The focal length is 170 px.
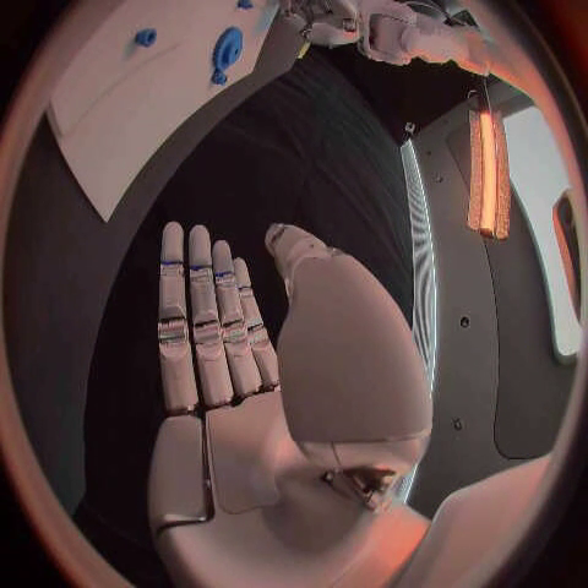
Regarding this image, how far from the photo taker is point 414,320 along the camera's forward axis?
136.5 cm

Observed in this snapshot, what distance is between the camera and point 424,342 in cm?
126.1

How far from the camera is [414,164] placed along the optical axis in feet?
5.378
